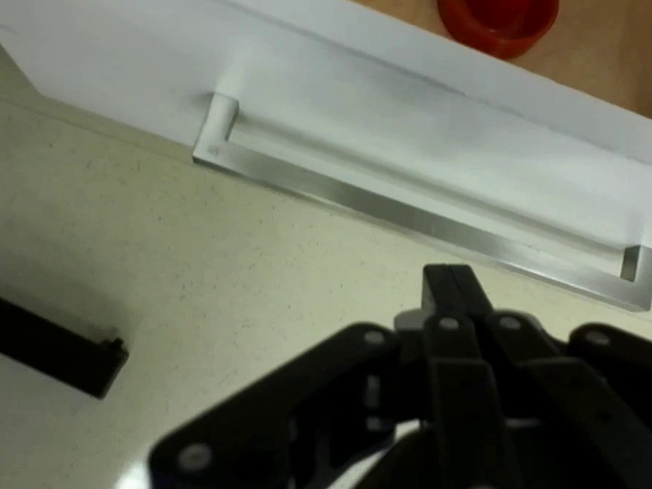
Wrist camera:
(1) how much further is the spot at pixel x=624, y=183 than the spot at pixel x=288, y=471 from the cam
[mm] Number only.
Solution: 144
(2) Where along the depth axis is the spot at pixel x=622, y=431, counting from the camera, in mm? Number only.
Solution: 82
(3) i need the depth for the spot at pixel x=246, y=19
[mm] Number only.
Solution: 205
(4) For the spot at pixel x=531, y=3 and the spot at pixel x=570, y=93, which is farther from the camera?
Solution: spot at pixel x=531, y=3
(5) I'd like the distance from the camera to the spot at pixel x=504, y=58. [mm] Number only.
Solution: 339
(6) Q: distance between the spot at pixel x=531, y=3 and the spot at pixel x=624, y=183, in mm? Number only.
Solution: 166
